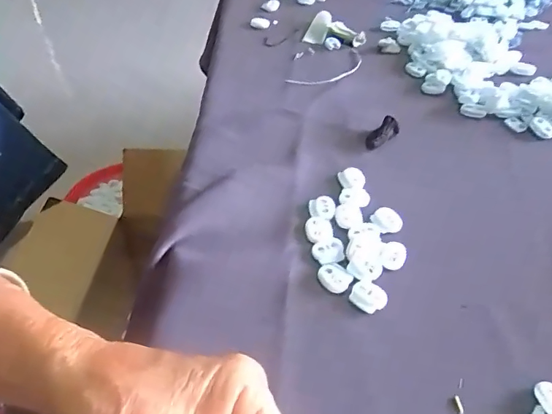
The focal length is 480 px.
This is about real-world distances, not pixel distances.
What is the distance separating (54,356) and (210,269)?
0.452ft

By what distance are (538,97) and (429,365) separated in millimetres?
276

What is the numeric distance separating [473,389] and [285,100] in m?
0.299

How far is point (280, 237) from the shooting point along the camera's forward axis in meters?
0.344

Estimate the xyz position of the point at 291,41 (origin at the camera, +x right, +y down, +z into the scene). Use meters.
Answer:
(0.018, -0.187, 0.541)

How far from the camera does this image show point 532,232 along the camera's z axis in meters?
0.342

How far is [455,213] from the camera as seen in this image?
358 millimetres

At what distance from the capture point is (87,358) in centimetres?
19.8

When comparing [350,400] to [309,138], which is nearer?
[350,400]

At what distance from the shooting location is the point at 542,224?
1.132 feet

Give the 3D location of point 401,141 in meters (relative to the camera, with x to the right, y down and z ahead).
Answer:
(0.108, -0.057, 0.413)

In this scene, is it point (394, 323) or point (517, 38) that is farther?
point (517, 38)

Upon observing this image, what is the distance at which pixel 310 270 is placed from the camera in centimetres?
32.5

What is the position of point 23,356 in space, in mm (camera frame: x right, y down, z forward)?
(-108, 64, 205)

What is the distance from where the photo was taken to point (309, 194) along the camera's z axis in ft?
1.229

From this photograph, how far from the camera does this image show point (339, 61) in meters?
0.507

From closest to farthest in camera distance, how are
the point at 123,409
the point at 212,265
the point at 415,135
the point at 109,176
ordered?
the point at 123,409 → the point at 212,265 → the point at 415,135 → the point at 109,176

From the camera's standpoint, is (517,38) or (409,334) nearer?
(409,334)

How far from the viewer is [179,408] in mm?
186

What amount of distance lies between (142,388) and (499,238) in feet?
0.870

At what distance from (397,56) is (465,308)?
0.988ft

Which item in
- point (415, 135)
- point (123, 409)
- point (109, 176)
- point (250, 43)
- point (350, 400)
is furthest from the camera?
point (109, 176)

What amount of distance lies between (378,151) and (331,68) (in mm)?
136
